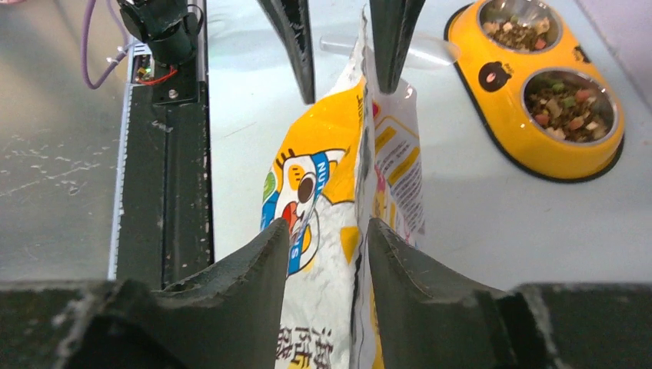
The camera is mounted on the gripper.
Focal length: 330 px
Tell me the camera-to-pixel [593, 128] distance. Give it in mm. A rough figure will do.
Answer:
Depth: 491 mm.
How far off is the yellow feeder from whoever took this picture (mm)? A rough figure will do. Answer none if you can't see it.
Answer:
It's 494 mm away.
